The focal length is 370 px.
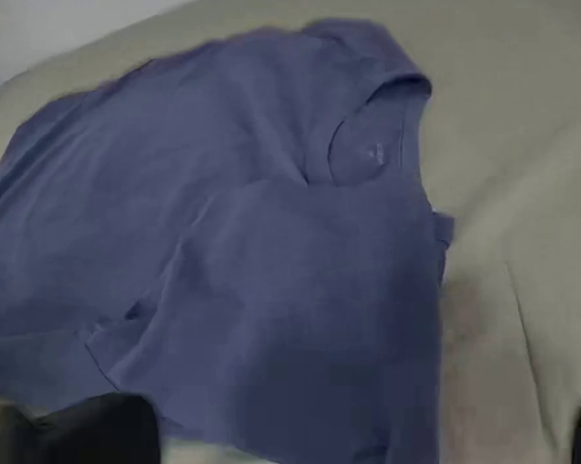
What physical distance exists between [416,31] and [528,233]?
1.064ft

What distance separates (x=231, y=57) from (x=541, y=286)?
1.270 ft

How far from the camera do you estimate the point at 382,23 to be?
1.442 ft

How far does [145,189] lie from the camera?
321 millimetres

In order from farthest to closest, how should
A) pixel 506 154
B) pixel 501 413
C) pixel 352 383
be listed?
pixel 506 154, pixel 352 383, pixel 501 413

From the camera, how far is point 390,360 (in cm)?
18.5

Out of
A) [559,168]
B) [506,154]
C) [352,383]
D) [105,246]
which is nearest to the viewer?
[352,383]

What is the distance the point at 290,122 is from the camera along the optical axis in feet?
1.02

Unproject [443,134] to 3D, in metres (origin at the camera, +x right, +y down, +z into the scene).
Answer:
(0.117, -0.077, 0.266)

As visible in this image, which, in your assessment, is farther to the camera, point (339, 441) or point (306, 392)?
point (306, 392)

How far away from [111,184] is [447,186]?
1.001ft

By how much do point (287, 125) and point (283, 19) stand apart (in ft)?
1.13

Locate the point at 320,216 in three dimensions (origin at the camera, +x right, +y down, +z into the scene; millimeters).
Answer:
(19, -10, 236)

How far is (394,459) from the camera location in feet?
0.45

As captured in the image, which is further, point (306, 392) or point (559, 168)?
point (559, 168)

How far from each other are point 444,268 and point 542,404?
9.3 centimetres

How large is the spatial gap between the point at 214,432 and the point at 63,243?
0.23m

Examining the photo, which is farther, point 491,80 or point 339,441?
point 491,80

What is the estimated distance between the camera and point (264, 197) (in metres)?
0.26

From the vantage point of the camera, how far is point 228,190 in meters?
0.28

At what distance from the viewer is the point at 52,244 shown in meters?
0.31

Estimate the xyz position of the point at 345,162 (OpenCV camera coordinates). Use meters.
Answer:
(0.040, -0.051, 0.270)

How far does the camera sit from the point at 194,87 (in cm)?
40.5
